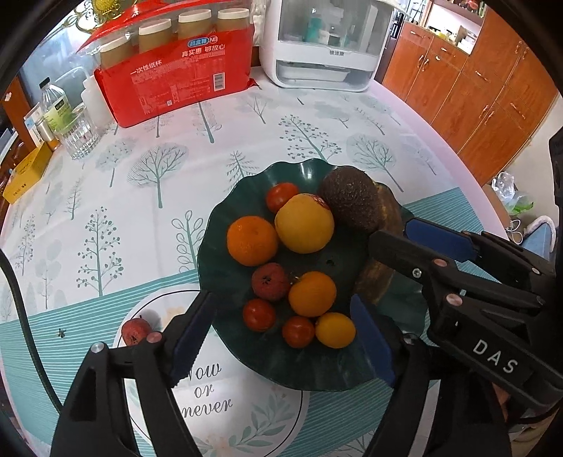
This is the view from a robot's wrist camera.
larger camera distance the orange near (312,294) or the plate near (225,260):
plate
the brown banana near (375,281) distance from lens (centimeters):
17.7
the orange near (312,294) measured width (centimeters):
4.0
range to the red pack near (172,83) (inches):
10.6
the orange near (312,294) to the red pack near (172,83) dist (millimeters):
393
